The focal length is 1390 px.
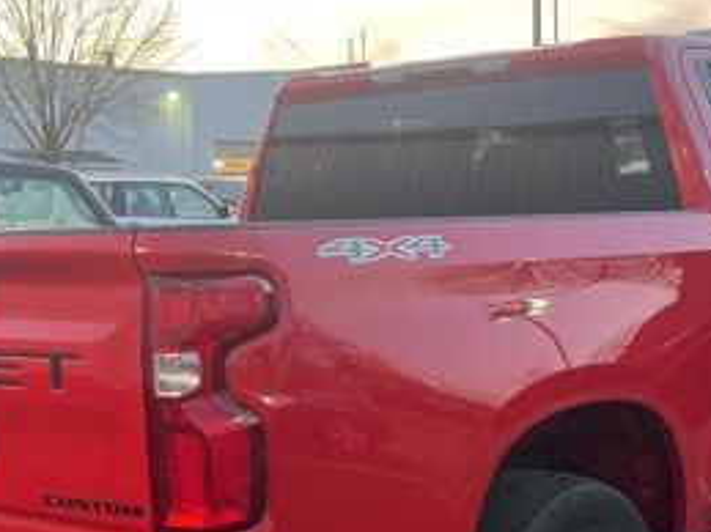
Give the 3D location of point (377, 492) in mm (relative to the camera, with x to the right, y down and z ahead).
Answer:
(43, 446, 2718)

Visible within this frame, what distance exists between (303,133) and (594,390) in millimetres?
2028

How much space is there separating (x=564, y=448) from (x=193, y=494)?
1438 mm

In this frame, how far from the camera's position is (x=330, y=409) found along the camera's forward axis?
2625mm

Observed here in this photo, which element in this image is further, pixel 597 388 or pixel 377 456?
pixel 597 388

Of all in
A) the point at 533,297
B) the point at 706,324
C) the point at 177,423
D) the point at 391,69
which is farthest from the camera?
the point at 391,69

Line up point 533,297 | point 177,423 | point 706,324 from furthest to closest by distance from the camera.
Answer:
point 706,324 → point 533,297 → point 177,423

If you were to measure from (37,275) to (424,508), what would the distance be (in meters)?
0.90

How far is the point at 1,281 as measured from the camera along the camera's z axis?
2.72 metres

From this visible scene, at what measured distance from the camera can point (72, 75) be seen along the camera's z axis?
105 feet

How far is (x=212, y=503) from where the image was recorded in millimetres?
2480

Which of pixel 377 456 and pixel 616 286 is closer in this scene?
pixel 377 456

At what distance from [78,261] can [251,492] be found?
530 millimetres

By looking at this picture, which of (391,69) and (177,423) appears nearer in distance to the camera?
(177,423)

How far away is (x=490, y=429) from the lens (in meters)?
2.96

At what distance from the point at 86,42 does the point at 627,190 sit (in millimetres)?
28715

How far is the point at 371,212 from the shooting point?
4.76 metres

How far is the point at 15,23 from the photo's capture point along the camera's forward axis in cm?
3102

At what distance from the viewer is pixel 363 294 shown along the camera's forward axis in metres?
2.71

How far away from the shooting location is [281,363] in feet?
8.38

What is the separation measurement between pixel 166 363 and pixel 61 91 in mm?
30619

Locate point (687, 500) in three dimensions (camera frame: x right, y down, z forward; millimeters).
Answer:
(896, 633, 3713)

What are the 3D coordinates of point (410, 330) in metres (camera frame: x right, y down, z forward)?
(0.11, 0.13, 2.80)
